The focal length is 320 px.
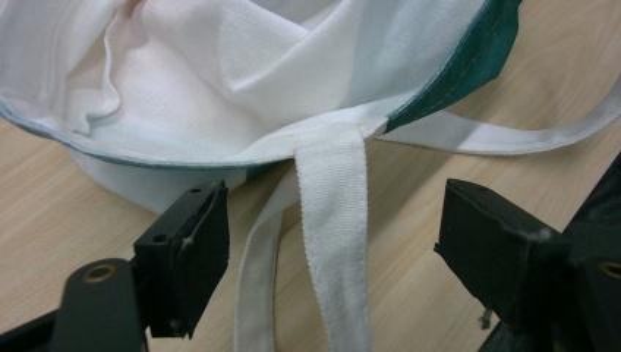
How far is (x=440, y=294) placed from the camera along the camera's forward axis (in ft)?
0.512

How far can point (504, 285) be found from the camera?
2.80 inches

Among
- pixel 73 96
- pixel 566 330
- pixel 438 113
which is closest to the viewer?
pixel 566 330

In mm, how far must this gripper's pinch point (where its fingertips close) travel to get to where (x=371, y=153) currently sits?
78

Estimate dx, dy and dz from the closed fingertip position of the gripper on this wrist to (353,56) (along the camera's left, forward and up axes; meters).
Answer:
(-0.009, 0.024, 0.059)

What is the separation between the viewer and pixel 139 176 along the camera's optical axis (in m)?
0.160

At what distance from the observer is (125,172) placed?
0.161 m

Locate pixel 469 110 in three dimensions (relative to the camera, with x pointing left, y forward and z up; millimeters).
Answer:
(-100, 199, 41)

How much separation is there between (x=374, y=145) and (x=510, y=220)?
4.67 inches

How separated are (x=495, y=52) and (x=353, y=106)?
0.074m

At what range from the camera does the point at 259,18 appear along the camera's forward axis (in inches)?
5.03

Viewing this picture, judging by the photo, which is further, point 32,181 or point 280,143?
point 32,181

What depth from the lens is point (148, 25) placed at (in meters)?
0.157

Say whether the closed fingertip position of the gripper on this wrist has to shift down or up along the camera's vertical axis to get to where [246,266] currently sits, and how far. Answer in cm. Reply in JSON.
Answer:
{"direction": "down", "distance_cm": 3.5}

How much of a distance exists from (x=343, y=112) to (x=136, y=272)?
0.105 metres

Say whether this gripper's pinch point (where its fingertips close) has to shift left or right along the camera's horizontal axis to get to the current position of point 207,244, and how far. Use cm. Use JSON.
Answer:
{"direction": "left", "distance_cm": 3.6}

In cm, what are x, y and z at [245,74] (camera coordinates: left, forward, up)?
(2.8, 13.7, 4.4)

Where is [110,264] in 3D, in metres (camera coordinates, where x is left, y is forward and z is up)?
(0.042, 0.067, -0.019)

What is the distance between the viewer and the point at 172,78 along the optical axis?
6.35 inches

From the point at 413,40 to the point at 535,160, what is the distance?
0.107m

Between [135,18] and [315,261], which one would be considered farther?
[135,18]

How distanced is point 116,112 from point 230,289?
0.105 meters

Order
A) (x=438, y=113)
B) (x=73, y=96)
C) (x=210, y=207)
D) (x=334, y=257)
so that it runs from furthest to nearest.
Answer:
(x=438, y=113)
(x=73, y=96)
(x=334, y=257)
(x=210, y=207)

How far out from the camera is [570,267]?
0.064 meters

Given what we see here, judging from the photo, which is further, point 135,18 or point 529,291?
point 135,18

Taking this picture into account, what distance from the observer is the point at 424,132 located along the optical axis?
0.188m

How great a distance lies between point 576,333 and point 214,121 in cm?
15.4
